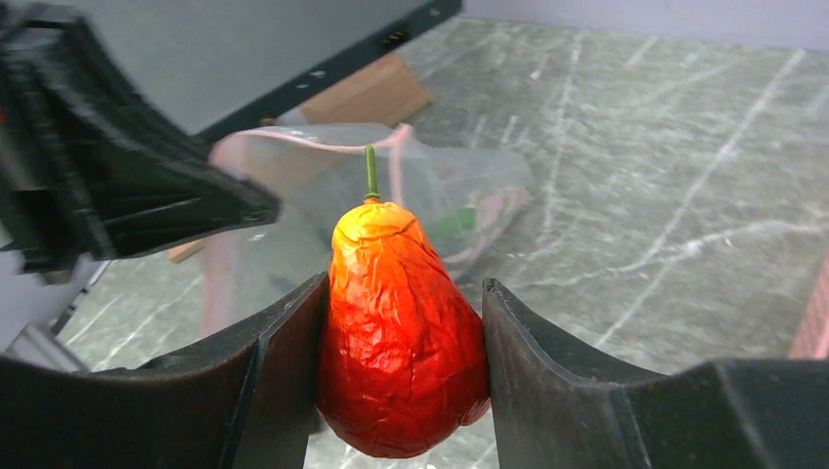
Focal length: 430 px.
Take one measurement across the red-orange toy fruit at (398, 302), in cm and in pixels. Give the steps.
Actual size ≈ 4.3 cm
Endpoints: (330, 299), (470, 306)
Size in pixels = √((470 - 330)² + (306 - 299)²) = 140 px
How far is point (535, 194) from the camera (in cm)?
48.9
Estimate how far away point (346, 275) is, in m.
0.13
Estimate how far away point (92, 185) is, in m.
0.18
